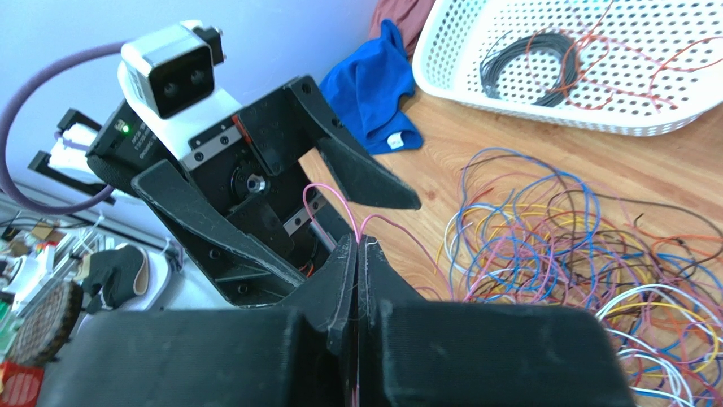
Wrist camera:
quick q: pixel (466, 199) under 70 cm from the cam? Return a boolean.
true
Which is at a greater distance from the camera, pixel (642, 293) or pixel (259, 26)? Tell me briefly.
pixel (259, 26)
distance from camera to pixel (170, 271)? Tell me briefly.
I'd estimate 76.4 cm.
